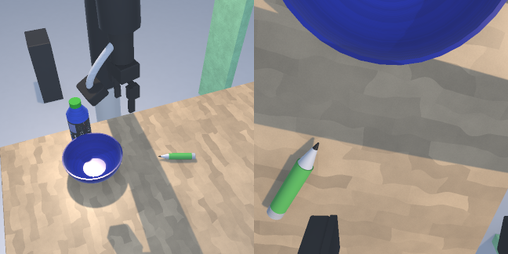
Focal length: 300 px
How much distance separates the camera from the marker located at <292, 184>?
(1) 27.0 centimetres
(2) 49.3 centimetres
1
Estimate depth: the point at <336, 76>.
(1) 211.3 centimetres
(2) 24.3 centimetres
(3) 102.8 centimetres
(4) 50.0 centimetres
2
How far away does the point at <310, 137> sit from the point where this was shot?
(1) 13.4 centimetres
(2) 26.7 centimetres
2
What distance is the point at <271, 205> from the camera at?
(1) 43.4 centimetres
(2) 28.5 centimetres
2
Depth reading at the point at <348, 167>?
(1) 28.2 centimetres
(2) 54.2 centimetres
1
Which one is closer up, the point at <408, 165> or the point at <412, 64>?
(1) the point at <408, 165>
(2) the point at <412, 64>
2
